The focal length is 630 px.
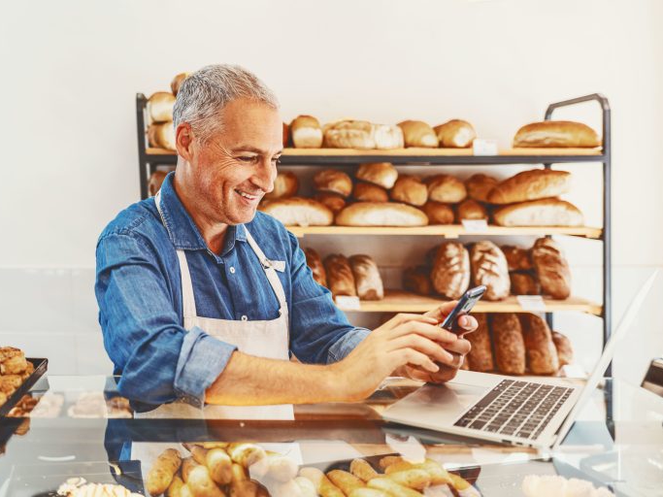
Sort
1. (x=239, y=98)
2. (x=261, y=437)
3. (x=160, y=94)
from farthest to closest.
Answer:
(x=160, y=94)
(x=239, y=98)
(x=261, y=437)

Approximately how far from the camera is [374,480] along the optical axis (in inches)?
39.6

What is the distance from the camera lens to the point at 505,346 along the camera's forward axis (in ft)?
10.3

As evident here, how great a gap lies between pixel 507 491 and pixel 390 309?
199cm

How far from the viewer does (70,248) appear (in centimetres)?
340

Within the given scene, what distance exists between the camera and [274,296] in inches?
66.6

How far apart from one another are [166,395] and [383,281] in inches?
94.8

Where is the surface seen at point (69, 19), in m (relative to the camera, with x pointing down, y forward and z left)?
(-1.20, 3.34, 1.38)

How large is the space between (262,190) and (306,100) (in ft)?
6.48

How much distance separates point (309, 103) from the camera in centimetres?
338

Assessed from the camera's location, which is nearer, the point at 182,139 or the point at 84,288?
the point at 182,139

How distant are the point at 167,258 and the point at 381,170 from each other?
72.6 inches

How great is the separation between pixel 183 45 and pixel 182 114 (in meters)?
2.04

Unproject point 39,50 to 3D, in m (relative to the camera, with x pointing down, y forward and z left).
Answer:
(-1.04, 3.34, 1.54)

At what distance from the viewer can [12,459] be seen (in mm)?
1064

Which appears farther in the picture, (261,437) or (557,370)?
(557,370)

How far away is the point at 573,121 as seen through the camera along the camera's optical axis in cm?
321

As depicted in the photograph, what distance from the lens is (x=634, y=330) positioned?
355 centimetres

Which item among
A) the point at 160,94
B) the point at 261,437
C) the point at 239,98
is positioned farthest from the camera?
the point at 160,94

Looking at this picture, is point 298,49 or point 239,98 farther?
point 298,49

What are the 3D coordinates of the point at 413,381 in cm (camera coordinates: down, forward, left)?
(29, 135, -18)

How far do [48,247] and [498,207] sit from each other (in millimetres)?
2408

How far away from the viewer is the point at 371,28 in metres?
3.38
